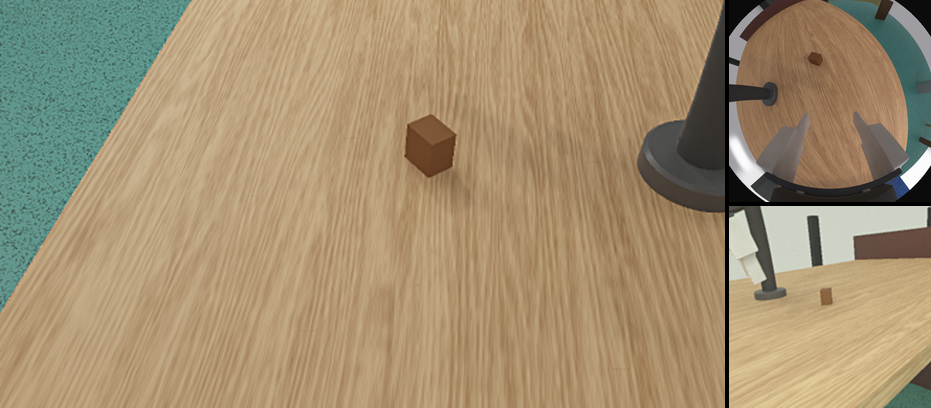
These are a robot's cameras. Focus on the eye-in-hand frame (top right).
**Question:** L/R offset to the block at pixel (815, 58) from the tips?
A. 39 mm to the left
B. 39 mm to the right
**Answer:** A

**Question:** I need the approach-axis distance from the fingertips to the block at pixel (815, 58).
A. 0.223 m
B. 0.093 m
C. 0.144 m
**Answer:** B

